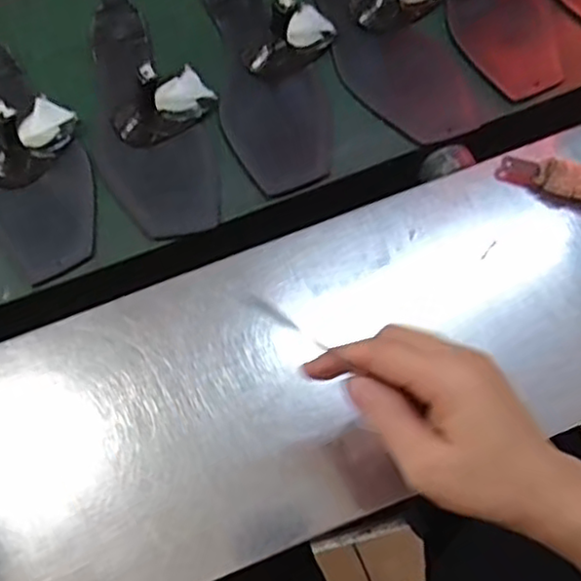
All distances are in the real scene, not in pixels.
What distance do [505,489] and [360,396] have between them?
83mm

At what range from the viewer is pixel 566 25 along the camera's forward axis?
0.605 meters

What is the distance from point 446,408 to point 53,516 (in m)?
0.248

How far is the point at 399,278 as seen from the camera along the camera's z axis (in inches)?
18.94

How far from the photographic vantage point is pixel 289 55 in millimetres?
571

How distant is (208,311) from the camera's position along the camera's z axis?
1.528 feet

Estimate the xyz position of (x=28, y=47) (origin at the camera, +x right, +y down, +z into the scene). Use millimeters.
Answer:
(-221, -204, 579)

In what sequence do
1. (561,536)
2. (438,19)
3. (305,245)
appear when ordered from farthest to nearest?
(438,19), (305,245), (561,536)

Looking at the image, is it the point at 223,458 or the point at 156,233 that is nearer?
the point at 223,458

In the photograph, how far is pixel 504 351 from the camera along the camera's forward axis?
1.529 ft

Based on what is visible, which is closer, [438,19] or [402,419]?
[402,419]

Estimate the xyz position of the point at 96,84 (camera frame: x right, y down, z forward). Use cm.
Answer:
(-16.0, -16.7, 56.3)

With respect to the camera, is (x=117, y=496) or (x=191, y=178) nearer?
(x=117, y=496)

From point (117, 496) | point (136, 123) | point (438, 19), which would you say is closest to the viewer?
point (117, 496)

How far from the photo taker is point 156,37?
1.919ft

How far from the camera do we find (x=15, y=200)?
515 mm

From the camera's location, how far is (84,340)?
17.93 inches

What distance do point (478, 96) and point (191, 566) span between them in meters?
0.420

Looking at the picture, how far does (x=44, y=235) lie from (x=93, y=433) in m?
0.164

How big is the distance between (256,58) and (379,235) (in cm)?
19.1

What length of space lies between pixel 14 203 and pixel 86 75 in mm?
129

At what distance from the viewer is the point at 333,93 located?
573 mm

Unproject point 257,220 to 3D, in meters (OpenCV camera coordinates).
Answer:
(-0.025, -0.051, 0.513)
